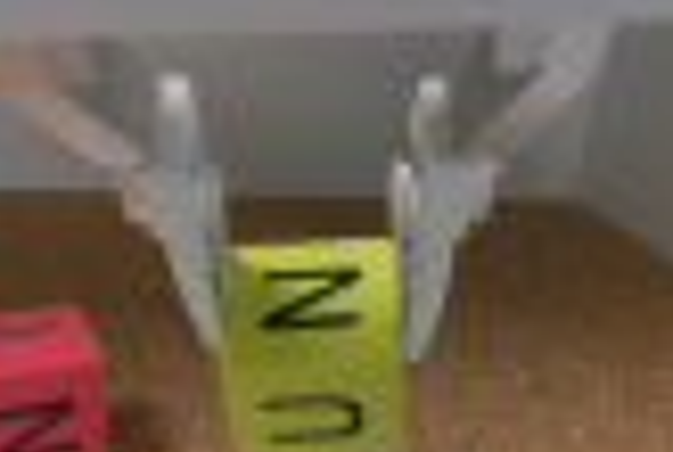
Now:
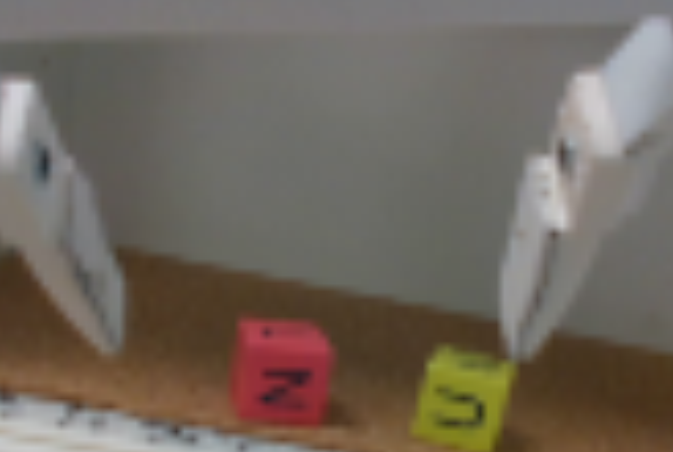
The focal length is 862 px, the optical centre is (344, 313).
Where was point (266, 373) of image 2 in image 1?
[2, 416]
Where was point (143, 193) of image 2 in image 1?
out of view
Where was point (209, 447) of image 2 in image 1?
out of view
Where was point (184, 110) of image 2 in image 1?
out of view
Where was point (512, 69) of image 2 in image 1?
out of view
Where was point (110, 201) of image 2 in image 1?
out of view
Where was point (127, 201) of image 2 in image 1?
out of view
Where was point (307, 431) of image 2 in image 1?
out of view
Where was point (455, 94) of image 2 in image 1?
out of view
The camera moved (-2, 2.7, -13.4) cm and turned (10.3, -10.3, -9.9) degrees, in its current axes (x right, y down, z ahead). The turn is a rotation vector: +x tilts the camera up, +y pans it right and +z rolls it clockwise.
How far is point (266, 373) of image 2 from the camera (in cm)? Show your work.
Same point in image 1: (2, 416)
Lens distortion: small
Without the rotation = (2, 416) rotated by (-10.3, 10.3, 9.9) degrees = (138, 521)
Disparity in y = 521 − 373 = 148 px
Pixels from centre = 521 − 313 = 208 px
Depth = (focal length × move down − pixels from centre × move ahead) / disparity = (862 × 2.7 − 208 × (-13.4)) / 148 = (2327.4 − (-2787.2)) / 148 = 5114.6 / 148 = 34.6 cm
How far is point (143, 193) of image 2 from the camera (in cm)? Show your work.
Same point in image 1: out of view, so can't triangulate
Estimated depth ≈ 62.2 cm
